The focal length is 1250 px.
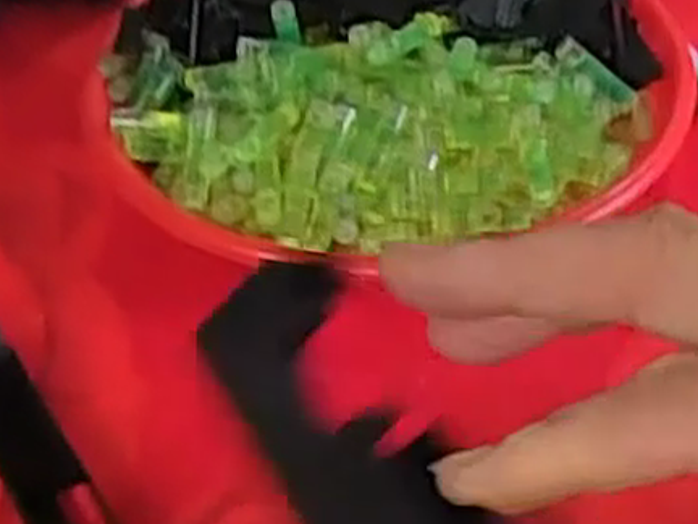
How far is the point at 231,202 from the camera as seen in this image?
495 millimetres

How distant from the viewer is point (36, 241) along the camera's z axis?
0.521 metres

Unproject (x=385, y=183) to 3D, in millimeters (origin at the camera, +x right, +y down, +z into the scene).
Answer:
(15, -30, 494)

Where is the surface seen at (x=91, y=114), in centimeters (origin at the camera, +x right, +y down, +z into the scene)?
(-10.8, -6.1, 55.2)

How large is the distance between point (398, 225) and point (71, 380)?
132 millimetres

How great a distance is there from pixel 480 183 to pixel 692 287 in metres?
0.250

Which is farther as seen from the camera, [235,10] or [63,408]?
[235,10]

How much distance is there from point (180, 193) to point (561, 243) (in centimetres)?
28.3

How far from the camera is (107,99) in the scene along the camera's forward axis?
0.539m

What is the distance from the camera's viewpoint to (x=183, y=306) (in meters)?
0.467

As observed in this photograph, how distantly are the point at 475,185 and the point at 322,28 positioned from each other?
10.3cm

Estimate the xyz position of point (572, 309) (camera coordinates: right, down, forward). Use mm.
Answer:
(44, 9, 241)

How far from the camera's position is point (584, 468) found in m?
0.224

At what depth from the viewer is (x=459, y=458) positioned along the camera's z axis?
23.1 centimetres

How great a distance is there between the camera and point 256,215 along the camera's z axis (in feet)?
1.614

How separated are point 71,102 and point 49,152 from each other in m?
0.030

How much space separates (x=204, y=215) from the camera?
0.497 meters

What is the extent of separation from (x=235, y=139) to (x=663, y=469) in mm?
318

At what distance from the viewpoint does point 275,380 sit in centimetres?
23.9
